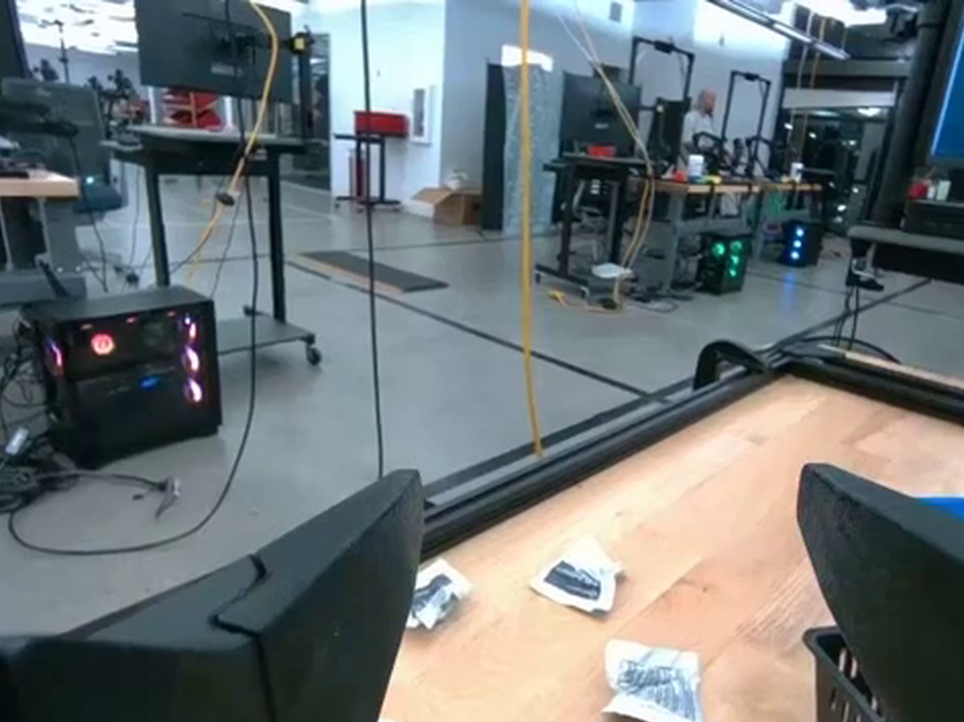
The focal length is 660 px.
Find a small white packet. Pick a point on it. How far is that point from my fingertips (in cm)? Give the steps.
Where the fingertips would meet: at (607, 489), depth ≈ 11.0 cm
Small white packet: at (651, 674), depth ≈ 31.0 cm
Forward = object depth - fingertip depth = 31.0 - 11.0 = 20.0 cm
Right of the fingertips ≈ 4.0 cm
Down from the fingertips ≈ 12.2 cm
Total distance = √(forward² + right² + down²) = √(20.0² + 4.0² + 12.2²) = 23.8 cm
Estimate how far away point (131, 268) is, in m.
2.61
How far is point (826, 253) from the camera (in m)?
4.82
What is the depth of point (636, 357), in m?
2.78
